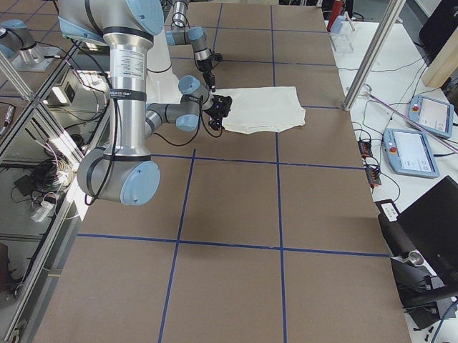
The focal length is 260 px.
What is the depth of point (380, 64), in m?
1.856
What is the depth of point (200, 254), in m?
0.989
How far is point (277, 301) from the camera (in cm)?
90.0
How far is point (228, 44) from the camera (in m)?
1.806
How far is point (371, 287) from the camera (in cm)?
92.5
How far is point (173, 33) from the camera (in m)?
1.406
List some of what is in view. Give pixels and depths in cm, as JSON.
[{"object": "blue cup", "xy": [335, 27], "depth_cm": 195.5}, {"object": "silver metal cylinder", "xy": [415, 256], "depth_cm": 106.0}, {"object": "wooden board", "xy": [444, 63], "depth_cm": 159.0}, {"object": "aluminium frame post", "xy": [393, 11], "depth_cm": 101.1}, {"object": "red bottle", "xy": [336, 10], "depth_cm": 197.7}, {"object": "reacher grabber stick", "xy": [364, 93], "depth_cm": 166.1}]
